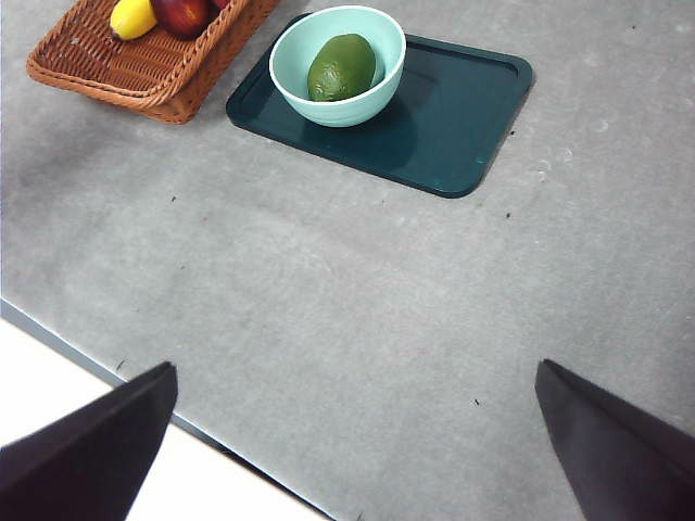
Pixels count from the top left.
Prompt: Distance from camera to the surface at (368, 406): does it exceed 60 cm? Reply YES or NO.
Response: NO

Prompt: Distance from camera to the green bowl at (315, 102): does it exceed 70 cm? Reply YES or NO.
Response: NO

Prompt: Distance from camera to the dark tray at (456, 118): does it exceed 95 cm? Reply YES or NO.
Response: NO

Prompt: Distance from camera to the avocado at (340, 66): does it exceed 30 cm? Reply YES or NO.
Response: YES

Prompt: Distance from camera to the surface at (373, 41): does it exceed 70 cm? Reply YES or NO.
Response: NO

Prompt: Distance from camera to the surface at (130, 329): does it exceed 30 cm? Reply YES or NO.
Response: YES

